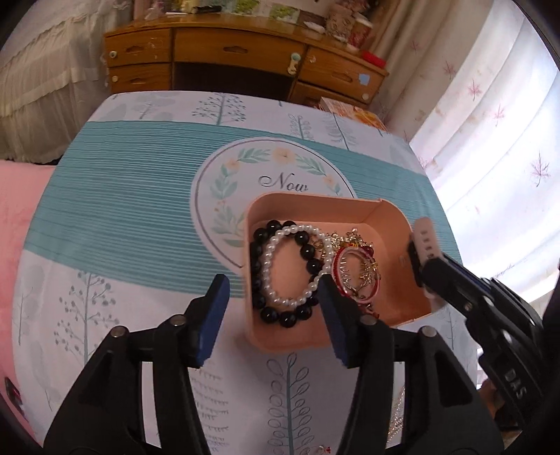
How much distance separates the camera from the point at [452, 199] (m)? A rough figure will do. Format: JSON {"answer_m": 0.42}
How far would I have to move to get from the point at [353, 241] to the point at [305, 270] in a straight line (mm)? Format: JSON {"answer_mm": 63}
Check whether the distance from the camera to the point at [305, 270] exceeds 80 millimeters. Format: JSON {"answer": true}
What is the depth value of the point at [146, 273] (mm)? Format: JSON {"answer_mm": 162}
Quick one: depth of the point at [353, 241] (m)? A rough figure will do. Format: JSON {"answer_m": 0.22}
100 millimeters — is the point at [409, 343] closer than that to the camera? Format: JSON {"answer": true}
